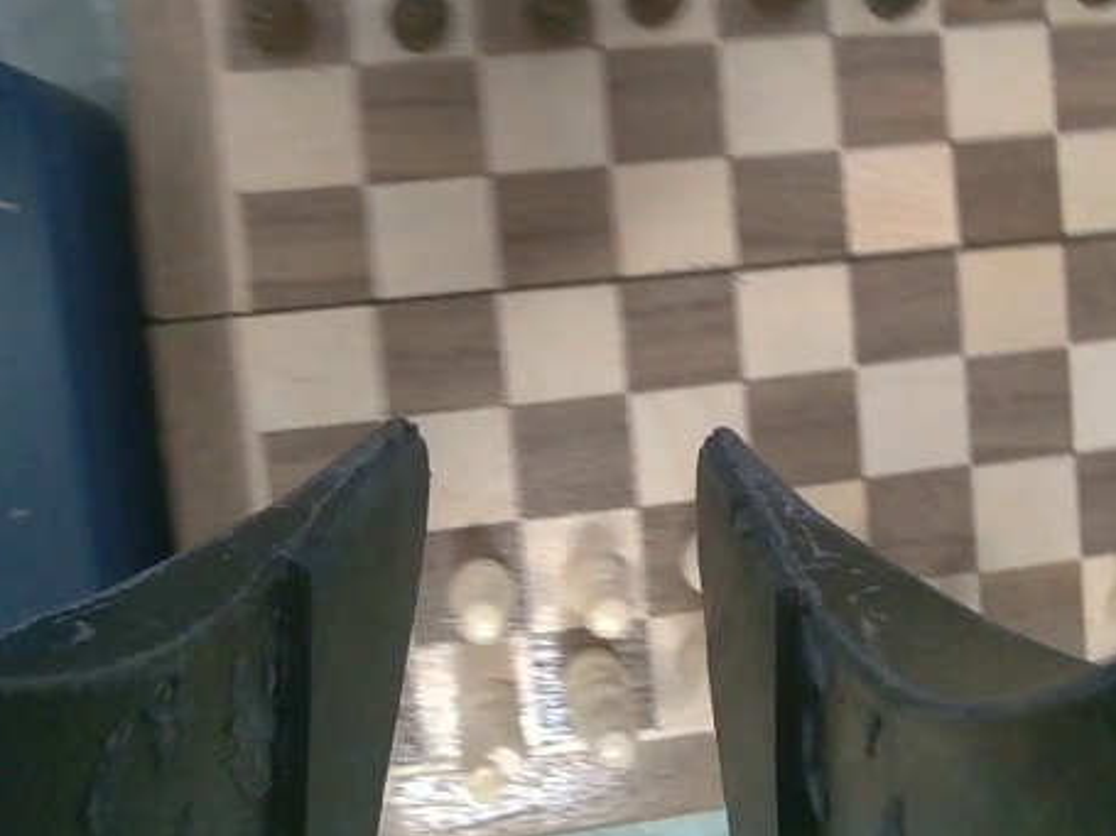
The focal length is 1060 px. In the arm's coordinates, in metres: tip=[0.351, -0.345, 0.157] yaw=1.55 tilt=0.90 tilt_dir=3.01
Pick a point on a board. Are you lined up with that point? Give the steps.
Board: pixel (825, 231)
Going straight down, the gripper lands at: (510, 388)
Offset right in the image ≈ 0.082 m
Offset up in the image ≈ 0.042 m
Image right, in the arm's axes = (cos(yaw), sin(yaw)) = (cos(1.55), sin(1.55)) = (0.021, 1.000)
Image up, in the arm's axes = (-sin(yaw), cos(yaw)) = (-1.000, 0.021)
Move = offset right × image right + offset up × image up = 0.082 × (0.021, 1.000) + 0.042 × (-1.000, 0.021) = (-0.040, 0.083) m
Target = tip + move = (0.351, -0.345) + (-0.040, 0.083) = (0.311, -0.262) m
Distance to move = √((-0.040)² + 0.083²) = 0.092 m
Lined up (within 0.02 m)? 0.092 ≥ 0.02, so no
